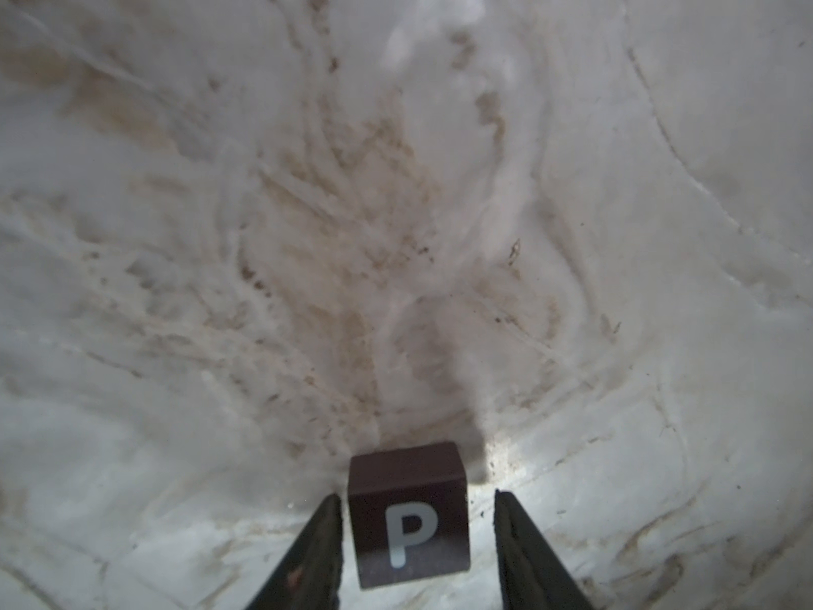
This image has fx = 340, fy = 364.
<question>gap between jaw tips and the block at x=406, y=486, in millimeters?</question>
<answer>Around 16 millimeters.</answer>
